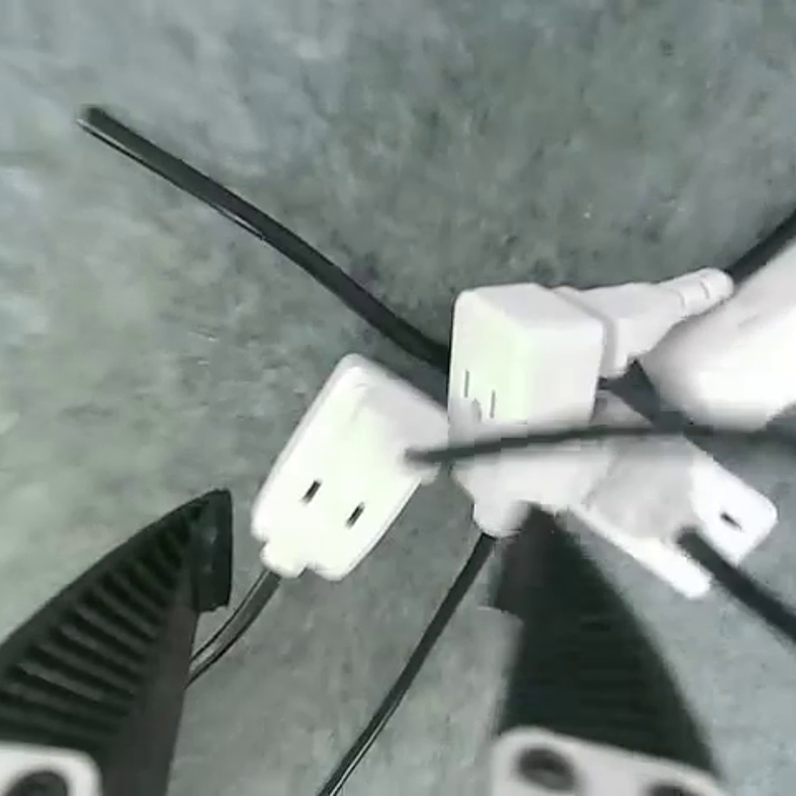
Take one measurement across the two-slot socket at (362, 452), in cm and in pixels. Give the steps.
Actual size ≈ 5.8 cm
Edges: (280, 576), (408, 385)
Size in pixels = √((408 − 280)² + (576 − 385)²) = 230 px
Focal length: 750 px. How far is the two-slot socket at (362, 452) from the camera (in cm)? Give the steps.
Distance from the camera = focal length × actual size ÷ size in pixels = 750 × 5.8 ÷ 230 = 18.9 cm
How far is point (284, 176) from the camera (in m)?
0.170
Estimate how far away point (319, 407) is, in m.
0.174
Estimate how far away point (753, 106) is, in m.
0.167
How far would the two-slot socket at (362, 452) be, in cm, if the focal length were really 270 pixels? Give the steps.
Distance from the camera = focal length × actual size ÷ size in pixels = 270 × 5.8 ÷ 230 = 6.8 cm
